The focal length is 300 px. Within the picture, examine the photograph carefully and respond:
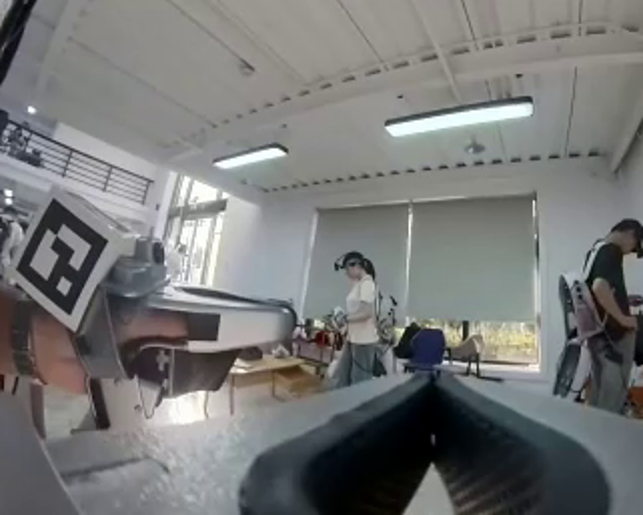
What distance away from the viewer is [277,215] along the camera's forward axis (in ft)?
19.01

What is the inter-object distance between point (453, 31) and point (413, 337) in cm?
344.8

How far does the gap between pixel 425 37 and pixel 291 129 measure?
2.01 metres

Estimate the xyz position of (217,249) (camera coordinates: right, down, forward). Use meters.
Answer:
(-2.220, -0.152, 6.713)

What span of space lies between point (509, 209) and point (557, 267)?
995mm

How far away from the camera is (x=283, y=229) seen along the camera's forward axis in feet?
18.46

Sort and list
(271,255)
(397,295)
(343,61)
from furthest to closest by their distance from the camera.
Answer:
(271,255)
(397,295)
(343,61)

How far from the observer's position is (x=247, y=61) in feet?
7.84

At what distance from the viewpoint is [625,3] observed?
0.81 meters

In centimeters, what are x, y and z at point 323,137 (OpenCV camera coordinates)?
(-2.4, -140.9, 349.6)

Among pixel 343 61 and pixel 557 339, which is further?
pixel 557 339

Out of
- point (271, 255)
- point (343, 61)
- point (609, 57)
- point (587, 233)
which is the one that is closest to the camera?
point (609, 57)

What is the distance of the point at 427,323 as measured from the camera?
388.9 centimetres

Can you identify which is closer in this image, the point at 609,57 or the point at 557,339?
the point at 609,57

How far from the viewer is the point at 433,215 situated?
13.110 feet

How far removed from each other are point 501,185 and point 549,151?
0.78m

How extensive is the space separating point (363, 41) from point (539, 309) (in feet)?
10.95

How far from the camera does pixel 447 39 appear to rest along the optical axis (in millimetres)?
1678

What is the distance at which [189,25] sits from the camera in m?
2.04

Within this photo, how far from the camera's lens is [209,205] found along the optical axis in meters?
6.55

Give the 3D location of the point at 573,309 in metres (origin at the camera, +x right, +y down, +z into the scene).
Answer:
(1.476, 0.358, 1.393)

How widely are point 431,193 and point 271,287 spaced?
3.24 metres

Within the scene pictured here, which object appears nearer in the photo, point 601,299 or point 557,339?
point 601,299
